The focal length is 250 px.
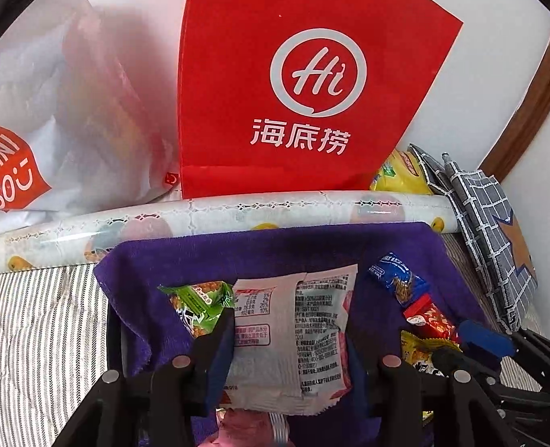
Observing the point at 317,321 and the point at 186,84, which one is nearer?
the point at 317,321

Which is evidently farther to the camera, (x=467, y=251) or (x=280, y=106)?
(x=467, y=251)

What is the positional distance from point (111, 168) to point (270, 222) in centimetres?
15.0

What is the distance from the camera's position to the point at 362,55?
16.3 centimetres

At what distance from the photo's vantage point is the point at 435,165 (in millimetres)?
348

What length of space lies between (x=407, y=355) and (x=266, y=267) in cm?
14.3

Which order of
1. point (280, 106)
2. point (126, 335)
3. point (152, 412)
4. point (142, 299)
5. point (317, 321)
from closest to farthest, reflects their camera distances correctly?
point (152, 412) → point (317, 321) → point (126, 335) → point (142, 299) → point (280, 106)

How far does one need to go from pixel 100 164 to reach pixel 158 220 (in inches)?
2.92

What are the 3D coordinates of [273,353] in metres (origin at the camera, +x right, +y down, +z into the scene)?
(-0.001, 0.054, 0.093)

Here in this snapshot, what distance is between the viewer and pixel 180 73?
0.507 feet

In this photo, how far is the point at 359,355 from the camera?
0.075 meters

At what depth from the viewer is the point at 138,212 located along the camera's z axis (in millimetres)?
178

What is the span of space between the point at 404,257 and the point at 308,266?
0.391 feet

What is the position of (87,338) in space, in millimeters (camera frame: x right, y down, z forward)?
(-152, 86, 139)

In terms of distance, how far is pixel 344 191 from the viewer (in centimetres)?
24.9

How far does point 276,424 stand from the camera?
3.58 inches

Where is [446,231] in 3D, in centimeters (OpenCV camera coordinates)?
(25.8, 0.5, 30.9)

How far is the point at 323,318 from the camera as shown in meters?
0.094

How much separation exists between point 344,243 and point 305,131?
0.370 ft

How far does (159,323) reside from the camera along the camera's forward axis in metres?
0.156

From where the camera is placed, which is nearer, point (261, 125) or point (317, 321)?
point (317, 321)

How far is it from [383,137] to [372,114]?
3.3 cm

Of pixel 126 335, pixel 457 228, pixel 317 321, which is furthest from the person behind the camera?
pixel 457 228
